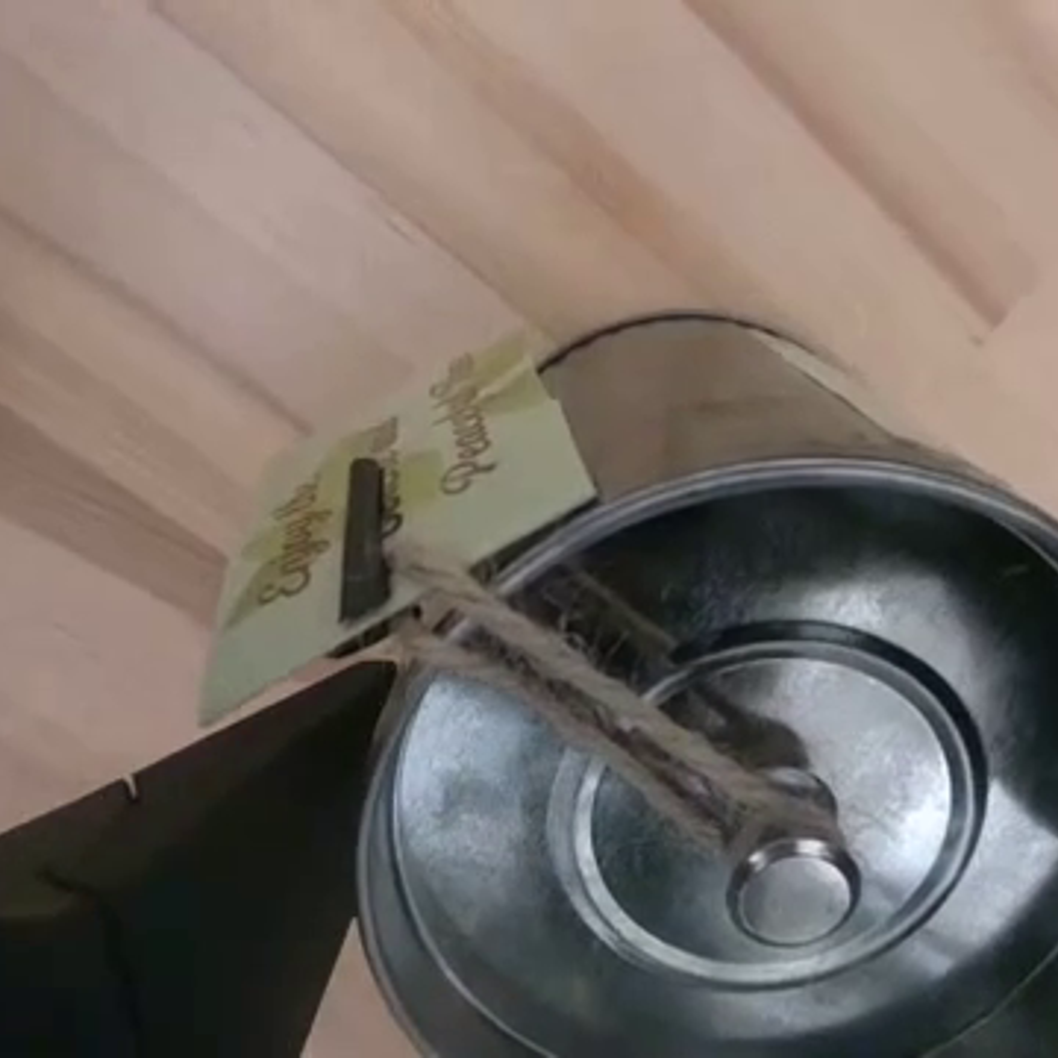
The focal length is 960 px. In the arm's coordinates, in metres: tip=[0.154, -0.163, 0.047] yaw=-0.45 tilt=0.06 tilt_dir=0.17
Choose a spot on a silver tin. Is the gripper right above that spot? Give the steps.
Silver tin: at (783, 706)
Spot straight below the gripper: (751, 698)
Offset right in the image ≈ 0.000 m
Offset up in the image ≈ 0.010 m
Image right, in the arm's axes = (cos(yaw), sin(yaw)) = (cos(-0.45), sin(-0.45)) = (0.900, -0.435)
Image up, in the arm's axes = (-sin(yaw), cos(yaw)) = (0.435, 0.900)
Move = offset right * image right + offset up * image up = 0.000 * (0.900, -0.435) + 0.010 * (0.435, 0.900) = (0.004, 0.009) m
New position = tip + move = (0.154, -0.163) + (0.004, 0.009) = (0.158, -0.154) m
Length of the move = sqrt(0.004^2 + 0.009^2) = 0.010 m
Lined up (within 0.02 m)? 0.010 < 0.02, so yes
